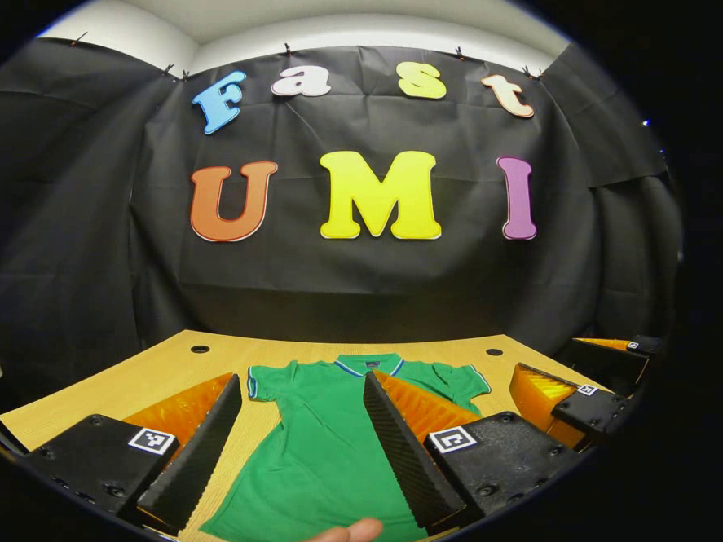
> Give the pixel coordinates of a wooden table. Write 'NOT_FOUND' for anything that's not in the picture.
(165, 374)
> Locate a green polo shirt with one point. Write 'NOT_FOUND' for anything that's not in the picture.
(318, 452)
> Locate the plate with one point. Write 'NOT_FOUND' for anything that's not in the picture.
NOT_FOUND
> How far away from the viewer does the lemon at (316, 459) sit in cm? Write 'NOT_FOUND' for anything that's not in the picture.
NOT_FOUND
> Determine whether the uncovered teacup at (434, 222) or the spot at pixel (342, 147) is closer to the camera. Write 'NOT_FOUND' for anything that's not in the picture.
NOT_FOUND
